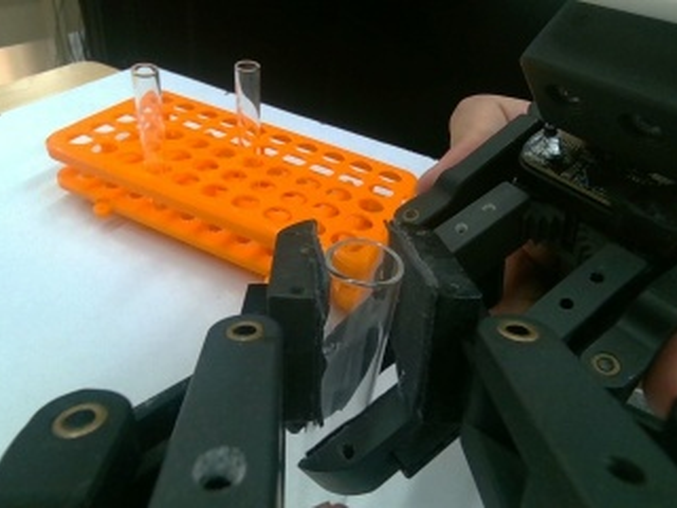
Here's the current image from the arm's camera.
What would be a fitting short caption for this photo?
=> Gripper holding a clear glass tube
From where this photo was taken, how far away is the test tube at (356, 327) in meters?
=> 0.09
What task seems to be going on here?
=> A gripper seems to be moving a test tube to or from a rack.
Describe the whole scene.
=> Black gripper jaws hold a clear glass tube in the foreground. Behind it, an orange rack with two more clear tubes standing in it rests on a white surface. Part of a person's hand shows at the right, and the background is dark.
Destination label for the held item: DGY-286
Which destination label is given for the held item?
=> The destination label for the held item is DGY-286.
